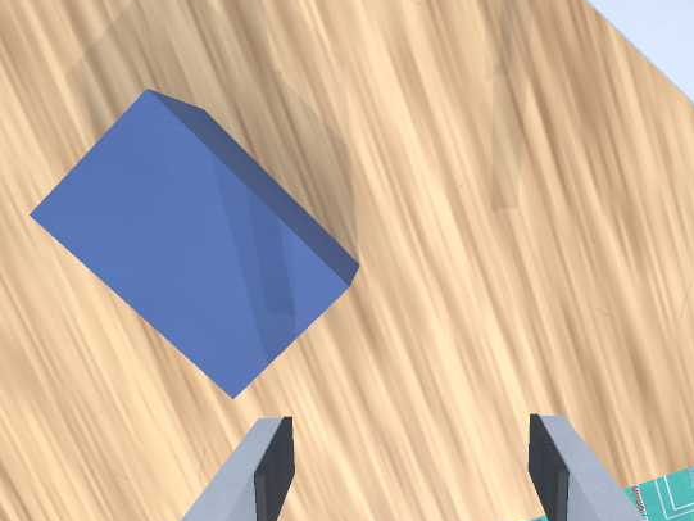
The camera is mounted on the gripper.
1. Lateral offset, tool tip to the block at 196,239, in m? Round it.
left by 0.06
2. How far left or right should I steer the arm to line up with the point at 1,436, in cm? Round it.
left by 16
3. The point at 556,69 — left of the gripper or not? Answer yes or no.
no
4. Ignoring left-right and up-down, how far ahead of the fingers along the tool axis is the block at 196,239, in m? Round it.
0.02
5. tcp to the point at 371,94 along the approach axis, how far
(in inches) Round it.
2
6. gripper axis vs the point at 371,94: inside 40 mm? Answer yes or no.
no
